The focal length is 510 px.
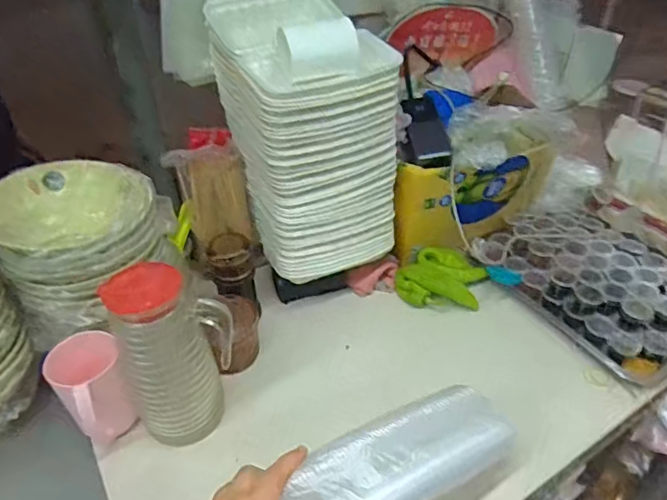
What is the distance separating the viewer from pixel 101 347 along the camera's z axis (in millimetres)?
616

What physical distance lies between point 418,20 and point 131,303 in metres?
0.605

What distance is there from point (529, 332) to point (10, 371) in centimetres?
65.6

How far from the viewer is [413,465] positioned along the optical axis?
0.473 metres

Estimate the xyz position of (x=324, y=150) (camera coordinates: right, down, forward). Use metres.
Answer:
(-0.010, -0.125, 0.650)

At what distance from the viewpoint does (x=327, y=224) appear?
720mm

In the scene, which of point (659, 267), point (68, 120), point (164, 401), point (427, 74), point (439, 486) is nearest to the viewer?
point (439, 486)

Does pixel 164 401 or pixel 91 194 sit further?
pixel 91 194

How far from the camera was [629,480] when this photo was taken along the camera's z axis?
3.381 ft

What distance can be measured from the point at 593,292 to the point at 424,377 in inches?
10.44

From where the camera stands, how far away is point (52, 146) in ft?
4.809

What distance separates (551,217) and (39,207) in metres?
0.733

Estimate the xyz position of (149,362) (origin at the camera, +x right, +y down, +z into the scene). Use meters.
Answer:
(-0.190, 0.116, 0.540)

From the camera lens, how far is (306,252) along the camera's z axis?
0.732 m

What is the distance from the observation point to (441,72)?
0.847m

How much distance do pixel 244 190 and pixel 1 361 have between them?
1.241ft

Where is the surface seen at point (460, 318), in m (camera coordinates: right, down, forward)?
(0.187, 0.100, 0.748)

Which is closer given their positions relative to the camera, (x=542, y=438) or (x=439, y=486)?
(x=439, y=486)

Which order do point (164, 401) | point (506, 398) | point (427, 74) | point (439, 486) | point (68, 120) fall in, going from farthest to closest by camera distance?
point (68, 120), point (427, 74), point (506, 398), point (164, 401), point (439, 486)

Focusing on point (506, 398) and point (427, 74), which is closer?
point (506, 398)

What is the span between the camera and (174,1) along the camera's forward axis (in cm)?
63.7

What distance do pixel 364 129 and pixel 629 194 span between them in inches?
18.87

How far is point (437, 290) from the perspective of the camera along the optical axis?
77.5 cm
